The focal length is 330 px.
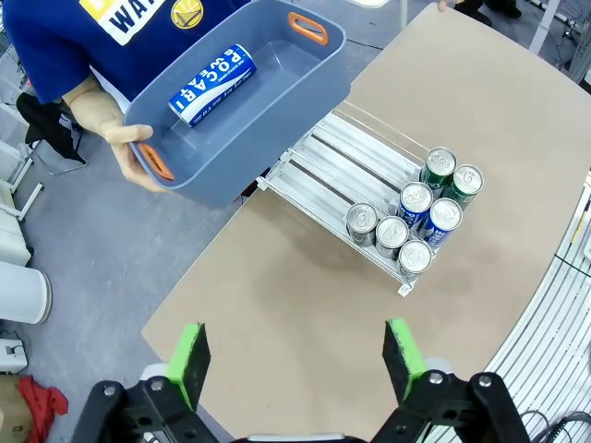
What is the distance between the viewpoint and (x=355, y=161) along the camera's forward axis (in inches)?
26.66

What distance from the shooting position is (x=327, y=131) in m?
0.70

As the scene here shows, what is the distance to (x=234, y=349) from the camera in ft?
2.07

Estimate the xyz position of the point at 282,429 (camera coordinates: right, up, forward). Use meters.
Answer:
(-0.029, -0.402, 0.566)

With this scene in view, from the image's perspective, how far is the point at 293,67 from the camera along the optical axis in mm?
490

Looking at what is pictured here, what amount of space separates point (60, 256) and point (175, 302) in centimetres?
179.7

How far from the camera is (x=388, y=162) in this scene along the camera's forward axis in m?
0.66

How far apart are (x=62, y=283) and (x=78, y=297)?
0.685 ft

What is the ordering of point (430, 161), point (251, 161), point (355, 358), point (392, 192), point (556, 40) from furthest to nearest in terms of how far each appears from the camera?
1. point (556, 40)
2. point (392, 192)
3. point (355, 358)
4. point (430, 161)
5. point (251, 161)

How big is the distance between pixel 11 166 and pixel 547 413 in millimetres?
3739

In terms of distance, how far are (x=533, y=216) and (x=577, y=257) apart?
26.2 cm

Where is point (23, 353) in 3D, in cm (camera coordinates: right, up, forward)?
(-195.2, -92.1, 166.5)

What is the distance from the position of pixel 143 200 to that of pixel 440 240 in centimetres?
173.7

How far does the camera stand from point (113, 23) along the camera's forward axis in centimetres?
41.8

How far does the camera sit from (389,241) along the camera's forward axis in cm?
50.1

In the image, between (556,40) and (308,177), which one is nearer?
(308,177)

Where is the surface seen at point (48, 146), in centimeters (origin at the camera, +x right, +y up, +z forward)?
(-205.8, 64.6, 216.6)

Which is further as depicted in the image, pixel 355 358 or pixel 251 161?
pixel 355 358

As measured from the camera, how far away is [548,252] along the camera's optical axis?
21.32 inches

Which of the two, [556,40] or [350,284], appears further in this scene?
[556,40]

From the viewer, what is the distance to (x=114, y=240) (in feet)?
5.90

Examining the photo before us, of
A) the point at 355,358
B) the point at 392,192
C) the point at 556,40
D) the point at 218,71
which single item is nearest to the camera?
the point at 218,71

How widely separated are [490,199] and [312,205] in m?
0.37
